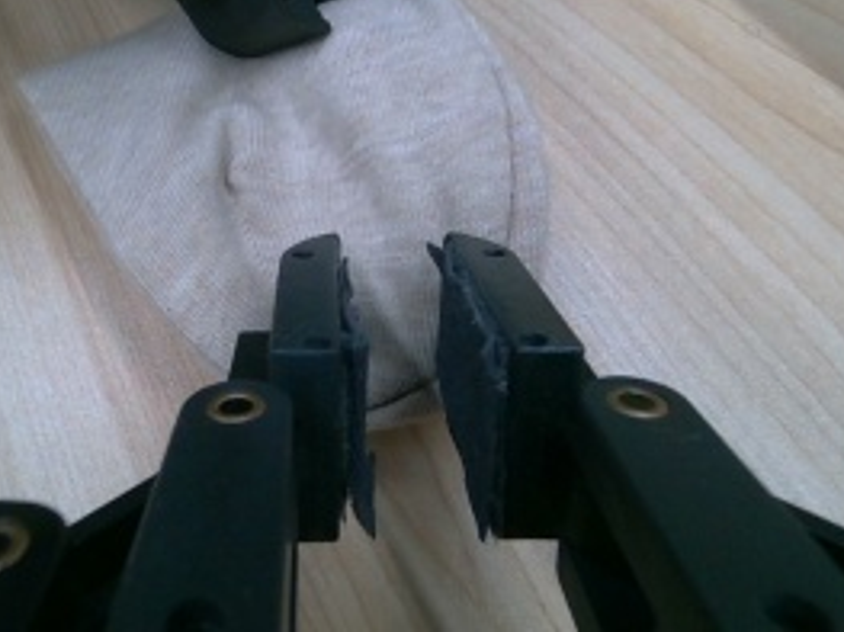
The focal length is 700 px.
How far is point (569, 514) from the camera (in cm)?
7.1
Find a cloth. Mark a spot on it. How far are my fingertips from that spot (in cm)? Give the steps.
Where the fingertips would meet: at (387, 287), depth: about 11.2 cm
Cloth: at (361, 136), depth: about 10.2 cm
Ahead = object depth - fingertip depth = 10.2 - 11.2 = -1.0 cm
Right of the fingertips: about -0.5 cm
Down from the fingertips: about -2.3 cm
Total distance = sqrt(ahead^2 + right^2 + down^2) = sqrt((-1.0)^2 + (-0.5)^2 + (-2.3)^2) = 2.6 cm
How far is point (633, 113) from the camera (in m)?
0.14
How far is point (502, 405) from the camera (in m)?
0.07
